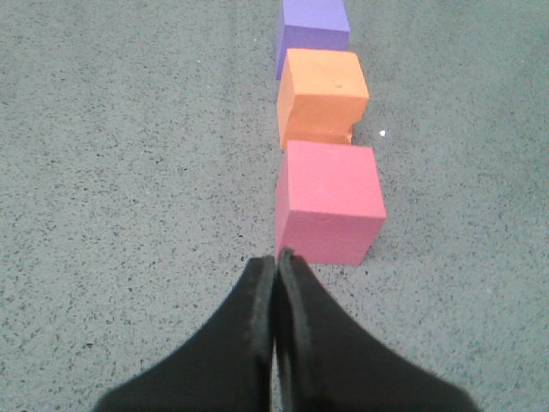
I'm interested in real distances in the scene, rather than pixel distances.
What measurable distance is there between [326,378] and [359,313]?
0.22 meters

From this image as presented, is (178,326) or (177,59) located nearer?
(178,326)

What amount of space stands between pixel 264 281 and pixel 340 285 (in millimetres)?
192

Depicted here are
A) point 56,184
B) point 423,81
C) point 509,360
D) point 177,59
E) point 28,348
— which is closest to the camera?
point 28,348

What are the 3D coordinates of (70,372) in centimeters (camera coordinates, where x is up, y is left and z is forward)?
(-10.1, 11.2, 23.1)

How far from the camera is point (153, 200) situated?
0.31m

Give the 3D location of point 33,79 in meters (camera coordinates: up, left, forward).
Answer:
(0.095, 0.214, 0.376)

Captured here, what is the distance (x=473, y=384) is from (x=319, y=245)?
12.2cm

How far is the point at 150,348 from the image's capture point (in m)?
0.24

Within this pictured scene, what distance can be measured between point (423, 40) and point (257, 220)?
338mm

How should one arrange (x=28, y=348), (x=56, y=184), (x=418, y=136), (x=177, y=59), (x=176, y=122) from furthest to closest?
(x=177, y=59) > (x=418, y=136) > (x=176, y=122) > (x=56, y=184) > (x=28, y=348)

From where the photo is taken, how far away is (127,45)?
424 mm

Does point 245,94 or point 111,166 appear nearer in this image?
point 111,166

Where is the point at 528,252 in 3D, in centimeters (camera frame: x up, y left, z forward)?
(-5.0, -19.3, 32.3)

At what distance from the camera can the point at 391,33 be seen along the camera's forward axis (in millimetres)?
509

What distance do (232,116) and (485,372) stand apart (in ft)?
0.89

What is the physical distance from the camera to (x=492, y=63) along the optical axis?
1.618ft

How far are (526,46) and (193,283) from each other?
0.50m

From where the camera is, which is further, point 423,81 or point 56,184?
point 423,81

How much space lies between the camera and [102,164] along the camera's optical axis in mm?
325

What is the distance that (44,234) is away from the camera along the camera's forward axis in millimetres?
282

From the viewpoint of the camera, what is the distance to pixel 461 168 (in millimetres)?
373

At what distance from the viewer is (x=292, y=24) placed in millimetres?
378
